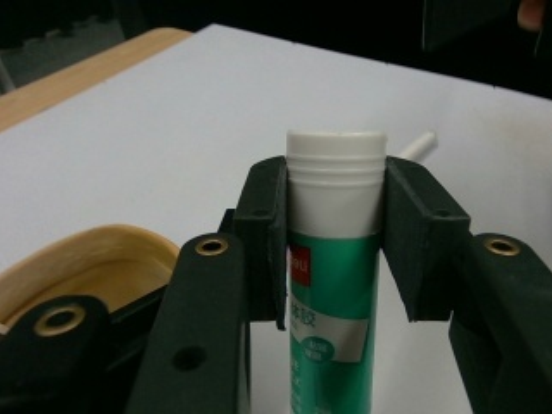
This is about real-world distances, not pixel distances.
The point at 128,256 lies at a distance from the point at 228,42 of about 399 mm.
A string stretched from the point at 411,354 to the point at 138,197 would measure 211 mm.
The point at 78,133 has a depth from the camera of 342 mm.
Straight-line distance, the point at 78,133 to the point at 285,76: 213 mm.
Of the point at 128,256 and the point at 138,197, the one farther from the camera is the point at 138,197.
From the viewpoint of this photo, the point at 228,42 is 486 mm away.
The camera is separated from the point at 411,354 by 192 mm.
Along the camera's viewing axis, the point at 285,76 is 417 mm out.
